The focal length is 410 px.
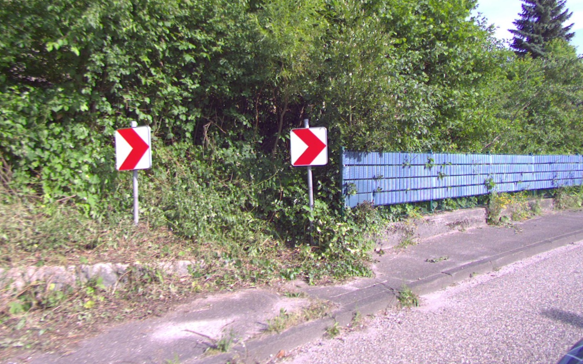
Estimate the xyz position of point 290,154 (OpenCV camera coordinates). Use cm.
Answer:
(-3, -40, 601)

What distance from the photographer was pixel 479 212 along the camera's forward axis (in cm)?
811

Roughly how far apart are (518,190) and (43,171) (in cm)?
992

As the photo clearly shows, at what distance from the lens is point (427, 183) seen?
7209 millimetres

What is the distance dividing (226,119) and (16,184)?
357cm

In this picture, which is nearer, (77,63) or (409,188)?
(77,63)

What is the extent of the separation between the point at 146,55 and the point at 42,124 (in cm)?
157

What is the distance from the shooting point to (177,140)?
6.40 metres

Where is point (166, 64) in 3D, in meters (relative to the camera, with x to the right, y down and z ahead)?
(-1.94, -1.75, 6.05)

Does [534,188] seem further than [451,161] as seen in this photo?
Yes

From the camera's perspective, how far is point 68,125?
4851 mm

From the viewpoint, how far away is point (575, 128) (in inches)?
880

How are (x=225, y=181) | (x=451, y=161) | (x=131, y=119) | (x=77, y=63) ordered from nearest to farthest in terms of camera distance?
(x=77, y=63) → (x=131, y=119) → (x=225, y=181) → (x=451, y=161)

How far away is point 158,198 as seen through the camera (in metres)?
5.37

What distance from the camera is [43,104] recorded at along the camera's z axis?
4.47m

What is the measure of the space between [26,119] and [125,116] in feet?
4.58

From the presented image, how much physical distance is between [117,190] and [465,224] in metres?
5.97

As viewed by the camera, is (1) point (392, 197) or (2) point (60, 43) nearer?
(2) point (60, 43)

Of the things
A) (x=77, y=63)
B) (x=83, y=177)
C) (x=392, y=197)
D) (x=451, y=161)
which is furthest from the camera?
(x=451, y=161)

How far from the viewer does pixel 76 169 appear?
15.7ft

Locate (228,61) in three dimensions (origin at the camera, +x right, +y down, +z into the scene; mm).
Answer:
(-961, -1771, 6003)

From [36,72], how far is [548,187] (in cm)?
1163

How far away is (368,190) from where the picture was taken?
246 inches
